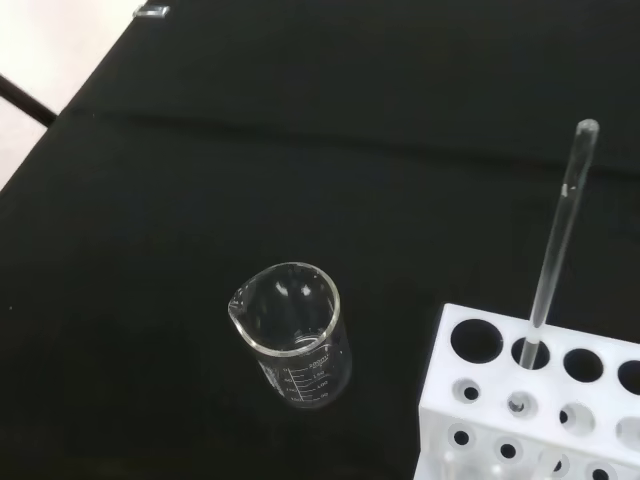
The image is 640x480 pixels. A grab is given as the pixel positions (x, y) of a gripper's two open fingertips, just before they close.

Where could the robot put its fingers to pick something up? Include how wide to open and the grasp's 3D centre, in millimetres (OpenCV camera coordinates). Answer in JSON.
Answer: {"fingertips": [[229, 354], [355, 304]], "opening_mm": 90, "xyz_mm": [-20, 59, 408]}

